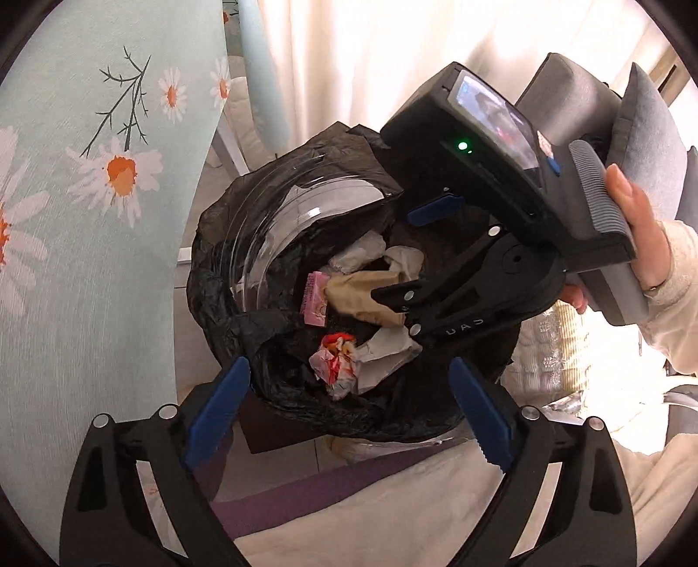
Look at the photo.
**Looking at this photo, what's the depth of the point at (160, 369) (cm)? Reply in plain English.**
Approximately 10.0 centimetres.

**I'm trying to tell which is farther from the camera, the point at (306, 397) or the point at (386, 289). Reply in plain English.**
The point at (386, 289) is more distant.

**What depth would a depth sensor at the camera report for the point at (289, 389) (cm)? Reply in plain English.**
The depth is 15.2 centimetres.

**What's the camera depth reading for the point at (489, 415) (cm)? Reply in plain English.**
7.1 centimetres.

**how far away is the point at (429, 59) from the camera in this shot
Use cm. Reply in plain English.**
Maybe 46.1 centimetres.

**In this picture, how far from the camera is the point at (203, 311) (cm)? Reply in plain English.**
The camera is 15.1 centimetres from the point at (203, 311).

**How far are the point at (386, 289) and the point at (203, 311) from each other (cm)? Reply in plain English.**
Approximately 12.2 centimetres.

